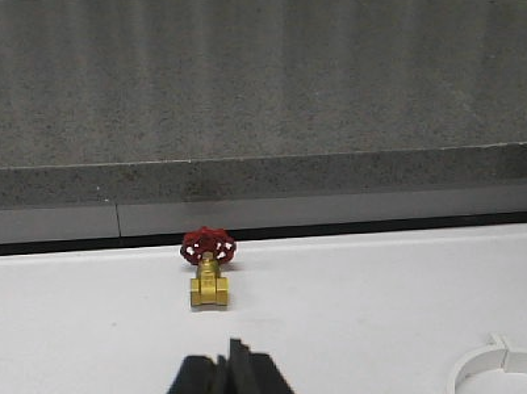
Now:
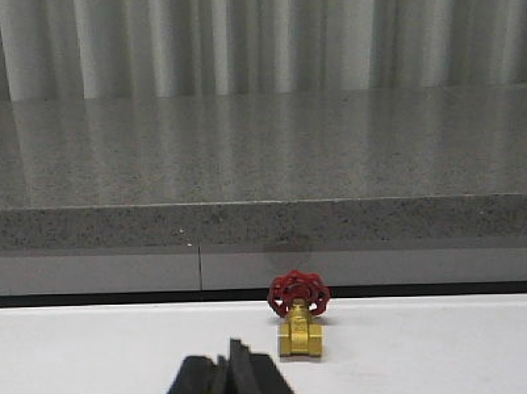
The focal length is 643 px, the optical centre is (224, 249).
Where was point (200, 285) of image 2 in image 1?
[119, 232]
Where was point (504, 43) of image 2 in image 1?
out of view
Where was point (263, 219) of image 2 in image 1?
[174, 176]
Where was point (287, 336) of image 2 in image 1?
[197, 291]
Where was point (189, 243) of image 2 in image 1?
[106, 199]
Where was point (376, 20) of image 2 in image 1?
out of view
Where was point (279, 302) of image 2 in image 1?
[190, 252]
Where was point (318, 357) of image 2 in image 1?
[224, 306]
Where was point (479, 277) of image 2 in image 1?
[367, 218]
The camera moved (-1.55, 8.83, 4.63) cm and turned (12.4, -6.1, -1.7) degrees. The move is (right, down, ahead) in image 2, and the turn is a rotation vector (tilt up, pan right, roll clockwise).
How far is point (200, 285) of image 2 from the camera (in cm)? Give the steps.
Match in image 1: (119, 232)
Lens distortion: small
With the camera's turn undone = (119, 232) rotated by (-12.4, 6.1, 1.7) degrees = (186, 370)
Disparity in y = 370 - 285 = 85 px
Pixels from centre = 370 - 249 = 121 px
Depth = (focal length · move down - pixels from centre · move ahead) / disparity = (643 · 8.83 - 121 · 4.63) / 85 = (5677.69 - 560.23) / 85 = 5117.46 / 85 = 60.2 cm
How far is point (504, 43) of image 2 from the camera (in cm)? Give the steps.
Match in image 1: out of view, so can't triangulate
Depth by eye ≈ 104.1 cm
